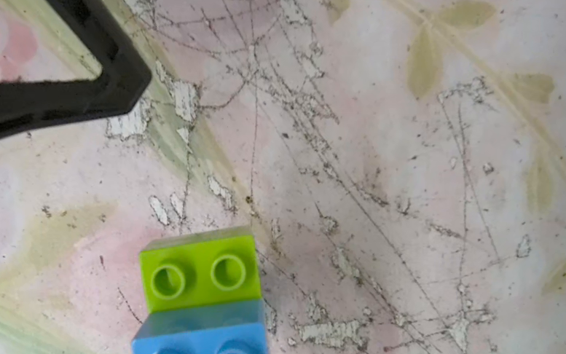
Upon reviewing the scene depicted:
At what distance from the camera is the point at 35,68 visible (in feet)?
0.761

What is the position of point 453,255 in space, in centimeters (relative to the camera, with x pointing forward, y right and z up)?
(25.4, 8.3, -3.8)

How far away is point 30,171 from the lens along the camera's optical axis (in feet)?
0.764

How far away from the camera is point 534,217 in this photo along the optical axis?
258 millimetres

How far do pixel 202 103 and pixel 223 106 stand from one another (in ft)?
0.034

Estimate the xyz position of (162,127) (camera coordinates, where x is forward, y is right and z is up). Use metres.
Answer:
(0.239, -0.060, 0.022)

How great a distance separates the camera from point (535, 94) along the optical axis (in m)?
0.255

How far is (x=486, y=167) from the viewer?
0.254 m

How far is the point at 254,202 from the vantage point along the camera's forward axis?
0.244 m

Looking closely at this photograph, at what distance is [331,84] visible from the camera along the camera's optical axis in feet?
0.807

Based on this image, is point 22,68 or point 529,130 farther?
point 529,130

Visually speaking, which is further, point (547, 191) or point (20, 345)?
point (547, 191)

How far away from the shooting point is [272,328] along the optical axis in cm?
24.7

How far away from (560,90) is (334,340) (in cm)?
15.3

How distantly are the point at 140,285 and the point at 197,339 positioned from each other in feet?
0.472

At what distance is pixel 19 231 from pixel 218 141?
11.1cm

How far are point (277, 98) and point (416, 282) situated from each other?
11.0 centimetres

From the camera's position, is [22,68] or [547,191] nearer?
[22,68]

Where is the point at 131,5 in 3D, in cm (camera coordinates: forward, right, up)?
(23.6, -7.3, 7.5)

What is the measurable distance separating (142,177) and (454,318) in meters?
0.171

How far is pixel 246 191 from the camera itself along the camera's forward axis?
244 mm
